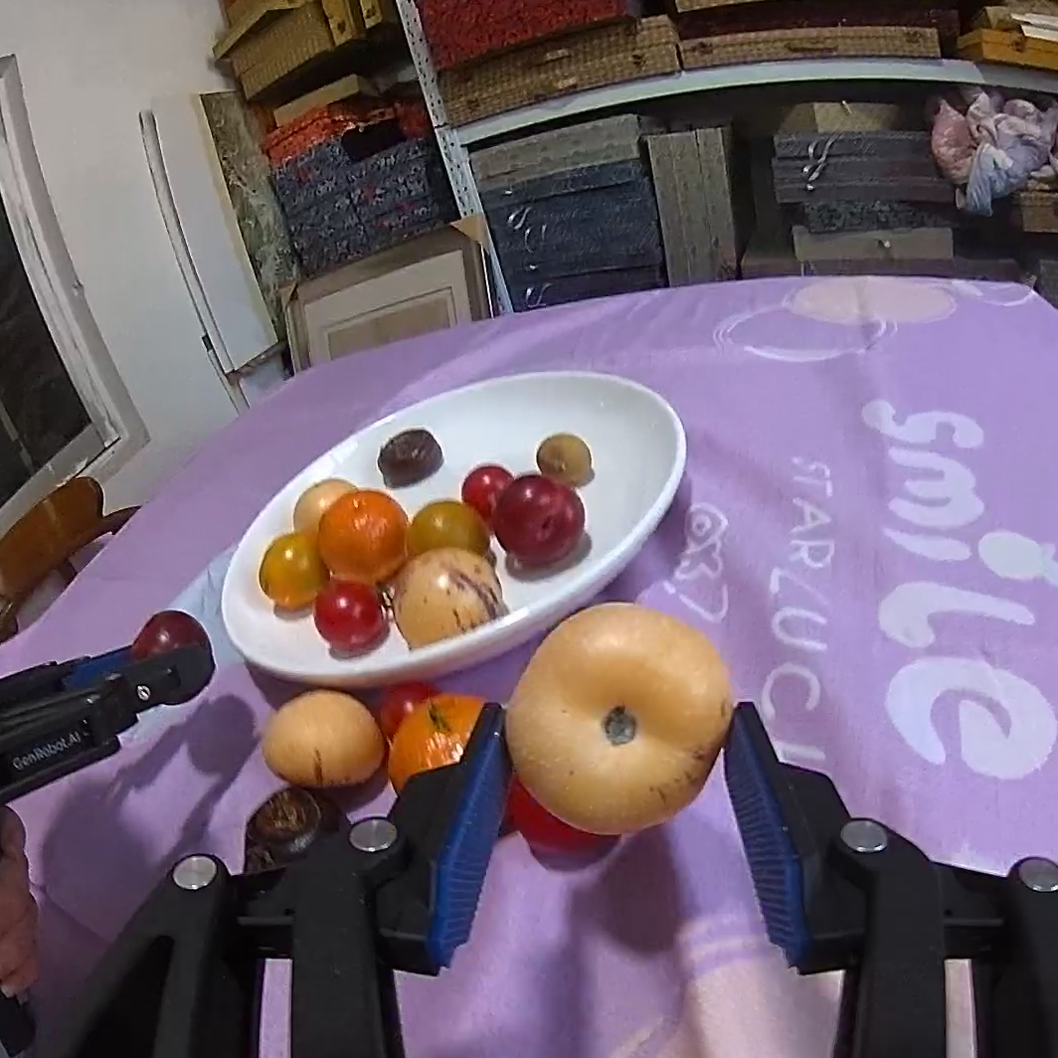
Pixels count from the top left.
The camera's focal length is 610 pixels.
Operator: Suppose a detector swapped the horizontal pixel positions of the pale round fruit near column 617, row 720 and the red tomato near column 352, row 620, with x growing rightward. Would the x-value it gives the red tomato near column 352, row 620 be too small or too large?
Robot: too large
Operator: Is it wrong to say that the pale round fruit near column 617, row 720 sits left of the dark wrinkled fruit near column 413, row 454 from the camera's point of view?
Robot: yes
Operator: Would a depth camera at this viewpoint give the red tomato near column 352, row 620 a greater depth reading than the dark wrinkled fruit near column 413, row 454?
Robot: no
